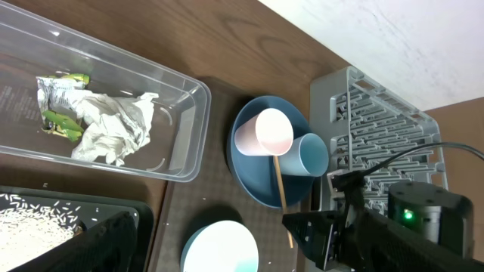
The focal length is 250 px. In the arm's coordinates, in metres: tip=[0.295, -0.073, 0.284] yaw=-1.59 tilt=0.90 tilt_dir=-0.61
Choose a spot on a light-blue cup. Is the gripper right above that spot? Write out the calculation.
Light-blue cup: at (305, 161)
Going straight down, the gripper lands at: (117, 204)
Gap right in the image ≈ 0.294 m
Gap up in the image ≈ 0.080 m
Image right, in the arm's axes = (cos(yaw), sin(yaw)) = (cos(-1.59), sin(-1.59)) = (-0.019, -1.000)
Image up, in the arm's axes = (-sin(yaw), cos(yaw)) = (1.000, -0.019)
Move = gap right · image right + gap up · image up = 0.294 · (-0.019, -1.000) + 0.080 · (1.000, -0.019) = (0.074, -0.296) m
Target = tip + move = (0.295, -0.073) + (0.074, -0.296) = (0.369, -0.369) m
Distance to move = √(0.074² + (-0.296)²) = 0.305 m
Lined up (within 0.02 m)? 0.305 ≥ 0.02, so no
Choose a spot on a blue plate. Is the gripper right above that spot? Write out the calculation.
Blue plate: at (252, 170)
Going straight down, the gripper lands at: (117, 204)
Gap right in the image ≈ 0.221 m
Gap up in the image ≈ 0.062 m
Image right, in the arm's axes = (cos(yaw), sin(yaw)) = (cos(-1.59), sin(-1.59)) = (-0.019, -1.000)
Image up, in the arm's axes = (-sin(yaw), cos(yaw)) = (1.000, -0.019)
Move = gap right · image right + gap up · image up = 0.221 · (-0.019, -1.000) + 0.062 · (1.000, -0.019) = (0.058, -0.222) m
Target = tip + move = (0.295, -0.073) + (0.058, -0.222) = (0.353, -0.295) m
Distance to move = √(0.058² + (-0.222)²) = 0.229 m
Lined up (within 0.02 m)? 0.229 ≥ 0.02, so no
